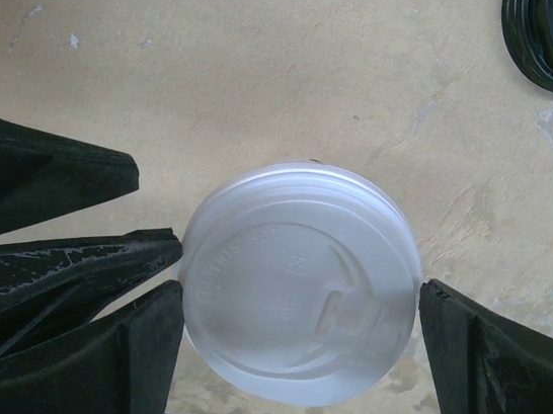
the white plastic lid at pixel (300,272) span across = 3.1 inches
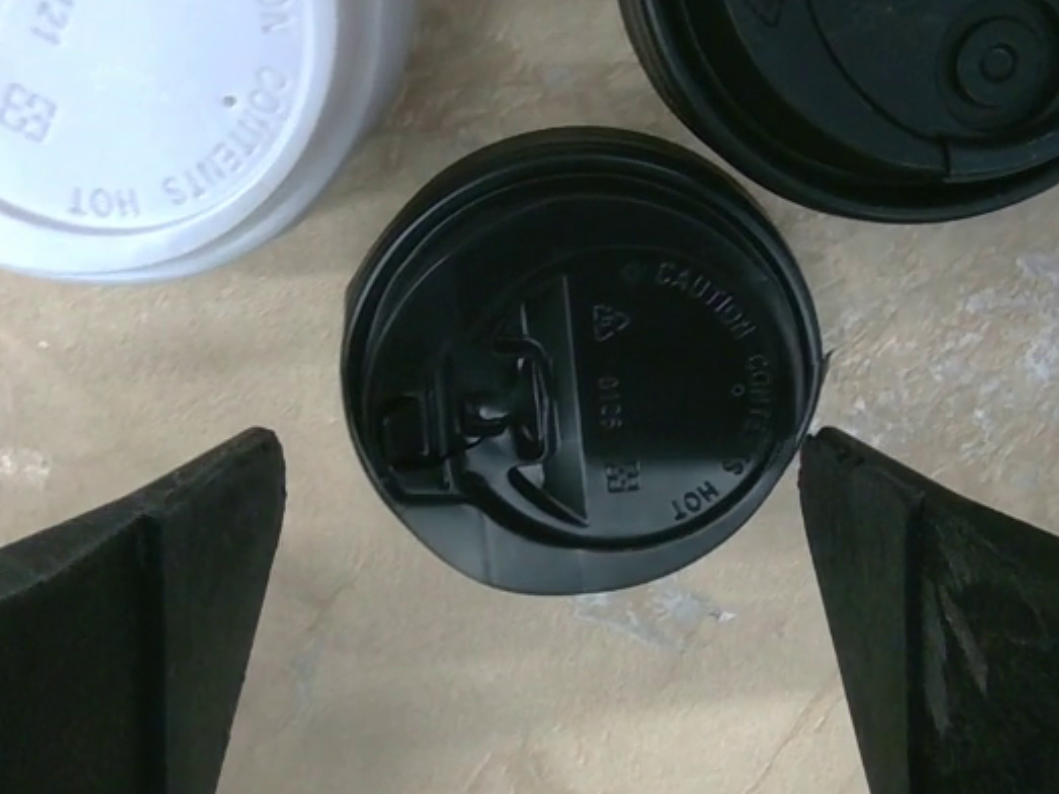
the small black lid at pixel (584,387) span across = 3.3 inches
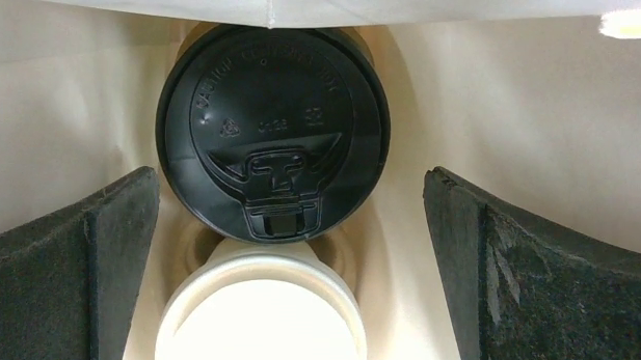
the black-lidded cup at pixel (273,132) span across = 3.2 inches
